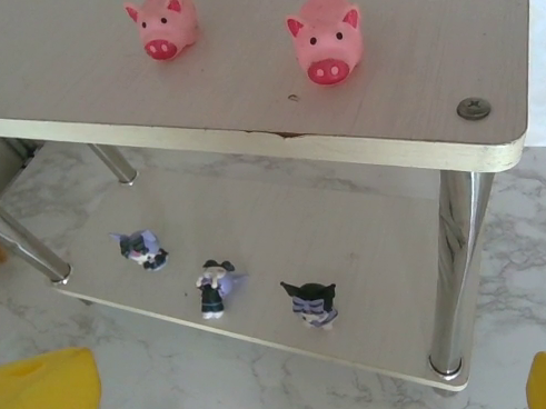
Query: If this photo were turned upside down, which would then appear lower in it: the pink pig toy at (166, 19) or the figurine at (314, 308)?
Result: the pink pig toy
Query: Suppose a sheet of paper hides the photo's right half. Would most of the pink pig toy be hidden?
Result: no
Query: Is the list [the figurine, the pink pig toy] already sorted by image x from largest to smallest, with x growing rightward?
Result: yes
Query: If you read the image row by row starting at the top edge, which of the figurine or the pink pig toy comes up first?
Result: the pink pig toy
